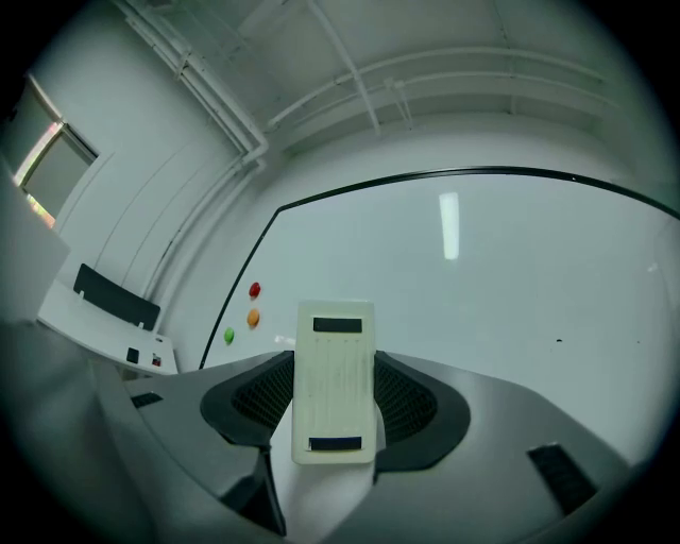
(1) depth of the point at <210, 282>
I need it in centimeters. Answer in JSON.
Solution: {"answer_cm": 121}
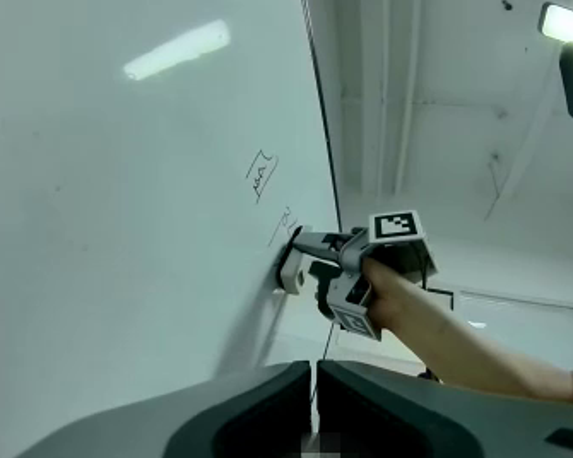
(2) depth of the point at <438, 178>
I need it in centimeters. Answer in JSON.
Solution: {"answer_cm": 249}
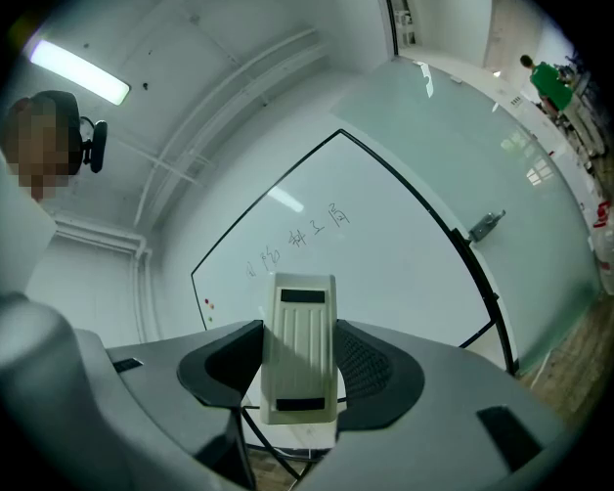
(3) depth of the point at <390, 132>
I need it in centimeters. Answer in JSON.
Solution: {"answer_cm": 74}
